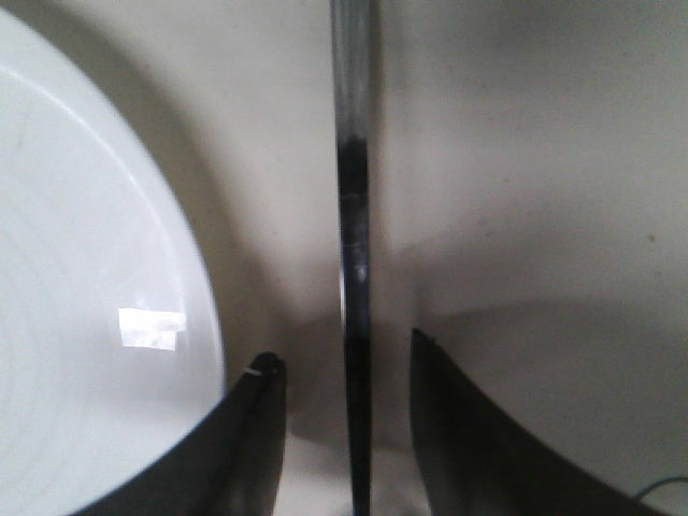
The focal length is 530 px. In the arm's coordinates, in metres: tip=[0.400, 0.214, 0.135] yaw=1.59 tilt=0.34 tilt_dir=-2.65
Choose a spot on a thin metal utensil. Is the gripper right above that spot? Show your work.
Thin metal utensil: pixel (349, 217)
Going straight down, the gripper lands at: (362, 372)
Gap right in the image ≈ -0.002 m
Gap up in the image ≈ 0.038 m
Image right, in the arm's axes = (cos(yaw), sin(yaw)) = (cos(1.59), sin(1.59)) = (-0.019, 1.000)
Image up, in the arm's axes = (-sin(yaw), cos(yaw)) = (-1.000, -0.019)
Move = gap right × image right + gap up × image up = -0.002 × (-0.019, 1.000) + 0.038 × (-1.000, -0.019) = (-0.038, -0.003) m
Goal = tip + move = (0.400, 0.214) + (-0.038, -0.003) = (0.362, 0.211) m
Distance to move = √((-0.038)² + (-0.003)²) = 0.038 m
Lined up (within 0.02 m)? 0.038 ≥ 0.02, so no
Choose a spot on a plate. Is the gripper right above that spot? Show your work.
Plate: pixel (113, 366)
Going straight down, the gripper lands at: (362, 372)
Gap right in the image ≈ -0.062 m
Gap up in the image ≈ 0.003 m
Image right, in the arm's axes = (cos(yaw), sin(yaw)) = (cos(1.59), sin(1.59)) = (-0.019, 1.000)
Image up, in the arm's axes = (-sin(yaw), cos(yaw)) = (-1.000, -0.019)
Move = gap right × image right + gap up × image up = -0.062 × (-0.019, 1.000) + 0.003 × (-1.000, -0.019) = (-0.002, -0.062) m
Goal = tip + move = (0.400, 0.214) + (-0.002, -0.062) = (0.398, 0.152) m
Distance to move = √((-0.002)² + (-0.062)²) = 0.062 m
Lined up (within 0.02 m)? 0.062 ≥ 0.02, so no
